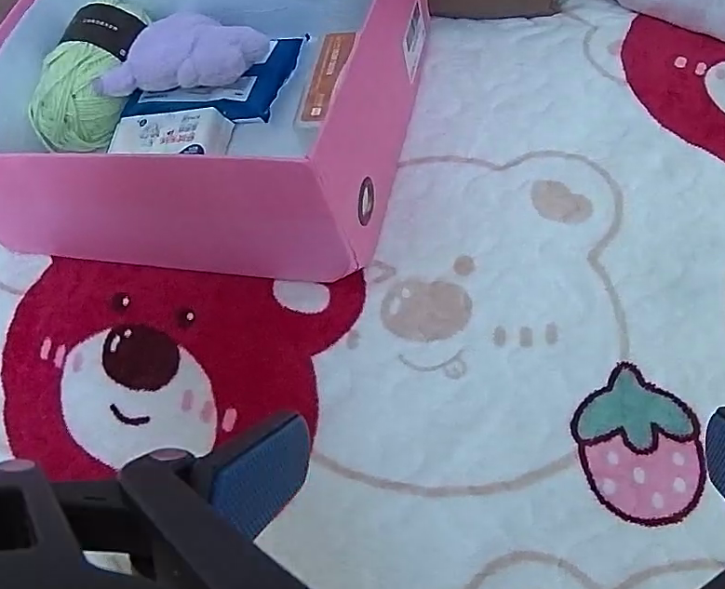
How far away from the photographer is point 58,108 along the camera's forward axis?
44.5 centimetres

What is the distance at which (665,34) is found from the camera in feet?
1.403

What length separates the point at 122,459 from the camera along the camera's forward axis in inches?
14.26

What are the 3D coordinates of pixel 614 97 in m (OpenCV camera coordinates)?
(0.159, -0.127, 0.411)

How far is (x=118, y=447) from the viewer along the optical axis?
366 millimetres

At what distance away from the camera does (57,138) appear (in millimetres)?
466

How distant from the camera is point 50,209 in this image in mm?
395

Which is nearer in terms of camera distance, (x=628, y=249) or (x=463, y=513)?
(x=463, y=513)

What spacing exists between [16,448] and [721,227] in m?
0.433

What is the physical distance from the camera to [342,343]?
375 mm

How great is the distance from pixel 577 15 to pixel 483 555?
0.374 meters

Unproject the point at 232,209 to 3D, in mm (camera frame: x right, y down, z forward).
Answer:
(-67, -42, 346)

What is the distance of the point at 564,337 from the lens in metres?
0.346

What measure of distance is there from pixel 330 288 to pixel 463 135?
129 millimetres

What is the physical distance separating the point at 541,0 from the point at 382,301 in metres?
0.253

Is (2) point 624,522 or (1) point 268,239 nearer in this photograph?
(2) point 624,522

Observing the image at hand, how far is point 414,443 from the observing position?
339mm

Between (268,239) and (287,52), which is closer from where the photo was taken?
(268,239)

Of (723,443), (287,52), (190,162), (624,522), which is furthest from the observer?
(287,52)

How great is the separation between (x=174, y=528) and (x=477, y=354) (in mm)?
290

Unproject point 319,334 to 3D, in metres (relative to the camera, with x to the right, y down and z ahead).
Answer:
(-0.024, 0.022, 0.380)

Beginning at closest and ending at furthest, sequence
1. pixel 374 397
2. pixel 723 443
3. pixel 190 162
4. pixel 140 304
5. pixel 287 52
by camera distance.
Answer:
pixel 723 443, pixel 190 162, pixel 374 397, pixel 140 304, pixel 287 52

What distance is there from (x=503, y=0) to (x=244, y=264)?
260 millimetres
